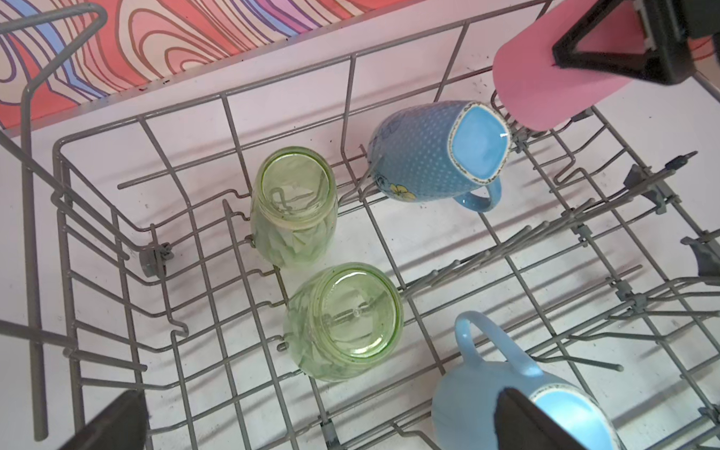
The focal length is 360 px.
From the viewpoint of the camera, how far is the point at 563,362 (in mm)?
372

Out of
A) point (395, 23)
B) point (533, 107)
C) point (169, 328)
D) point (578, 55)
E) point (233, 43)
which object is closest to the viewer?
point (578, 55)

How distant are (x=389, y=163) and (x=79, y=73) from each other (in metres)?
0.437

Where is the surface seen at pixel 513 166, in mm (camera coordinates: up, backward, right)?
(69, -465, 186)

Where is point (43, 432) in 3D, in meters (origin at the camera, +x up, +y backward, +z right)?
(-0.077, -0.133, -0.127)

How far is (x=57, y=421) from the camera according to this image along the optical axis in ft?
0.981

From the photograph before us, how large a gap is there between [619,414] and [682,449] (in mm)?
45

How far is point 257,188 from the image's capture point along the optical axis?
0.264 meters

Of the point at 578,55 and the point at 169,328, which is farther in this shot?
the point at 169,328

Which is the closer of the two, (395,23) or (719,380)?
(719,380)

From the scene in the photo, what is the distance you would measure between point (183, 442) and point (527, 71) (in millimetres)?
406

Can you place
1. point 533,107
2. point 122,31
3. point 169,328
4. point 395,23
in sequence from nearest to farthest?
point 533,107 → point 169,328 → point 122,31 → point 395,23

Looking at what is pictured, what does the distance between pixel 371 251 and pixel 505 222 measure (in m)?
0.158

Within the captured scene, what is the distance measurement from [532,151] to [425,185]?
262mm

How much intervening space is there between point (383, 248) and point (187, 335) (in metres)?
0.209

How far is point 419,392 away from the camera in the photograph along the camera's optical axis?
0.345 m

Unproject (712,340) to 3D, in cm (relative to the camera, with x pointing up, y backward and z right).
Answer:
(-9.6, -36.8, 31.5)

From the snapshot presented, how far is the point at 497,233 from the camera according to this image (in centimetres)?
42.4

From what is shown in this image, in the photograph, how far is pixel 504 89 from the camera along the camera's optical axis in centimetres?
32.0

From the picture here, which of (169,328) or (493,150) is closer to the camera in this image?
(493,150)

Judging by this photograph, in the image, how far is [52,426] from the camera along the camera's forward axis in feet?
0.975

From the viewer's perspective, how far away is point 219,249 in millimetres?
375

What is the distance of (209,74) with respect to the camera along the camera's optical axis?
0.482 metres
